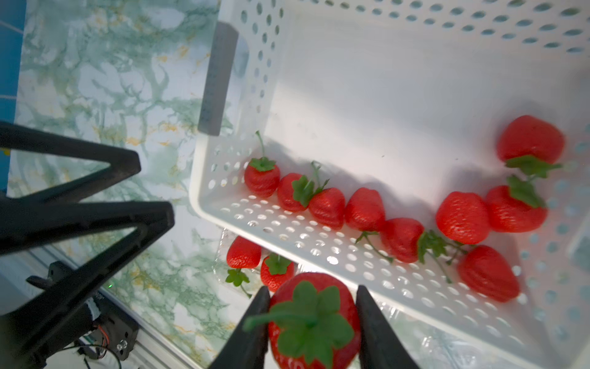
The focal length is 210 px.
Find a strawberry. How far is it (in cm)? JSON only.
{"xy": [484, 269], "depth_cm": 17.3}
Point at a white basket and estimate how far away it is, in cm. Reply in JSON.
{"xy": [386, 90], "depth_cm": 20.6}
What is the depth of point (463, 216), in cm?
17.3
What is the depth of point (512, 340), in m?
0.144
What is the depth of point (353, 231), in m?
0.212
